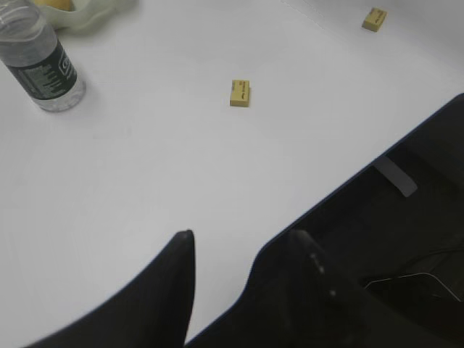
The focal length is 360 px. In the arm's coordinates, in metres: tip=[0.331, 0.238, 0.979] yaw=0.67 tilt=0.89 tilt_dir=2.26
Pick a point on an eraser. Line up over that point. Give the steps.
Eraser: at (241, 87)
Spot straight below the gripper: (238, 324)
Gap right in the image ≈ 0.002 m
Gap up in the image ≈ 0.254 m
Image right, in the arm's axes = (cos(yaw), sin(yaw)) = (cos(0.67), sin(0.67)) = (0.784, 0.621)
Image up, in the arm's axes = (-sin(yaw), cos(yaw)) = (-0.621, 0.784)
Move = gap right × image right + gap up × image up = 0.002 × (0.784, 0.621) + 0.254 × (-0.621, 0.784) = (-0.156, 0.200) m
Target = tip + move = (0.331, 0.238) + (-0.156, 0.200) = (0.175, 0.438) m
Distance to move = √((-0.156)² + 0.200²) = 0.254 m
Lined up before the move (within 0.02 m)? 0.254 ≥ 0.02, so no
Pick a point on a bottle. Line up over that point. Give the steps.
Bottle: at (32, 54)
Spot straight below the gripper: (238, 324)
Gap right in the image ≈ -0.202 m
Gap up in the image ≈ 0.231 m
Image right, in the arm's axes = (cos(yaw), sin(yaw)) = (cos(0.67), sin(0.67)) = (0.784, 0.621)
Image up, in the arm's axes = (-sin(yaw), cos(yaw)) = (-0.621, 0.784)
Move = gap right × image right + gap up × image up = -0.202 × (0.784, 0.621) + 0.231 × (-0.621, 0.784) = (-0.302, 0.056) m
Target = tip + move = (0.331, 0.238) + (-0.302, 0.056) = (0.029, 0.294) m
Distance to move = √((-0.302)² + 0.056²) = 0.307 m
Lined up before the move (within 0.02 m)? 0.307 ≥ 0.02, so no
